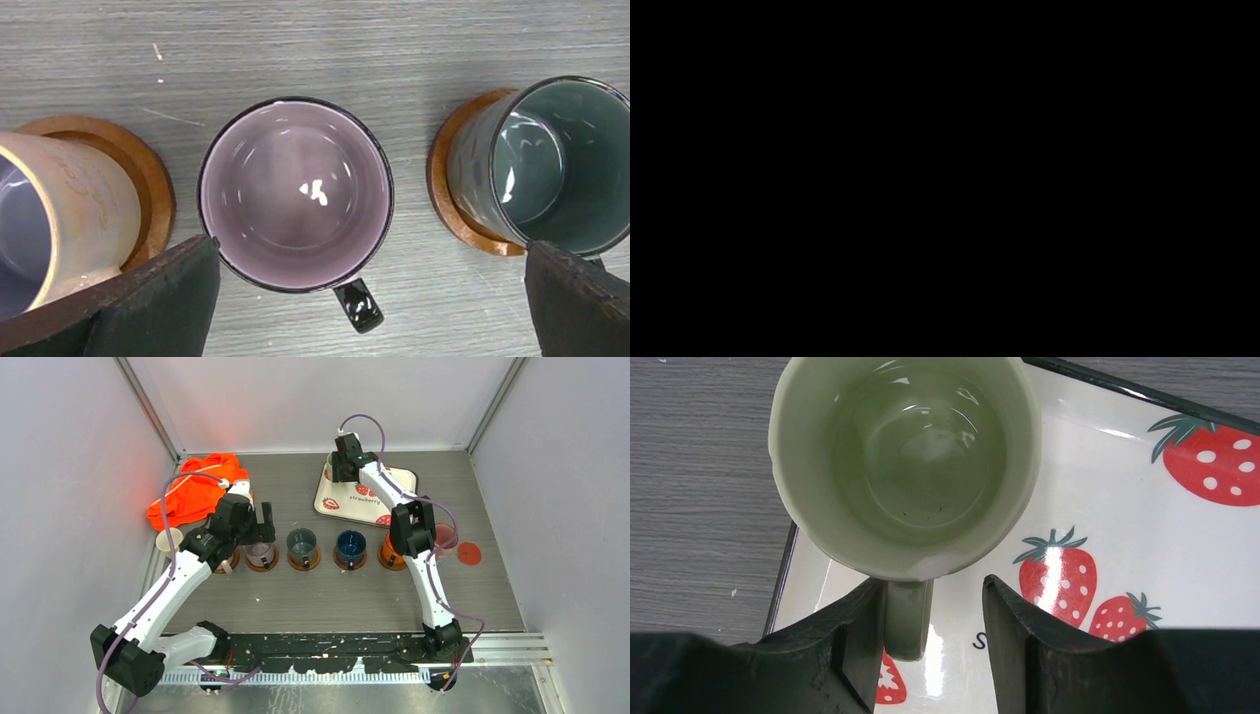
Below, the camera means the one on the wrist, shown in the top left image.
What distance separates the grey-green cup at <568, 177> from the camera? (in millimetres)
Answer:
It's about 319 mm away.
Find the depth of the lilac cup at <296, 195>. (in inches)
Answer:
The camera is 12.7 in from the lilac cup at <296, 195>.
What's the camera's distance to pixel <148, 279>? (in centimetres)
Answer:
About 11.2 cm from the camera.
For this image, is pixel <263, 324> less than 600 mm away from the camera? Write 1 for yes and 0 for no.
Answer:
1
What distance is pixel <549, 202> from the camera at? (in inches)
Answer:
I'd estimate 12.8 in.
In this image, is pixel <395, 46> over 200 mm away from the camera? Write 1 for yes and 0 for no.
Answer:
1
